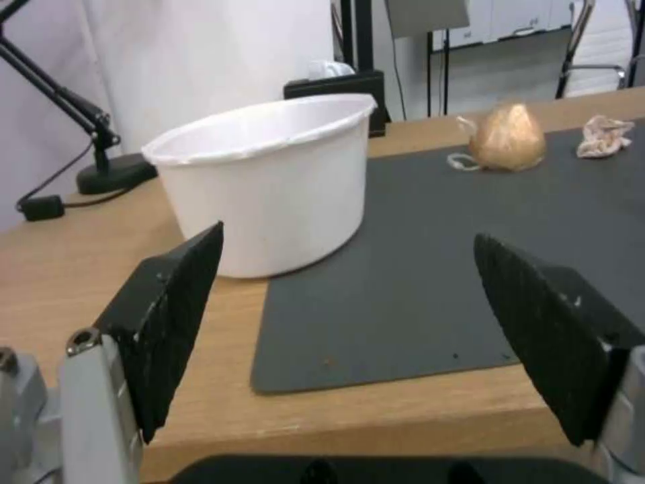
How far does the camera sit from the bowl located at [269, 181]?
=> 24cm.
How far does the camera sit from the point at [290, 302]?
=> 25cm.
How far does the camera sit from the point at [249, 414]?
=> 18cm.
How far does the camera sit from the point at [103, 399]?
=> 6cm.
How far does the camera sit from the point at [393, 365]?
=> 19cm.
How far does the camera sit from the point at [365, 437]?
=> 17cm.
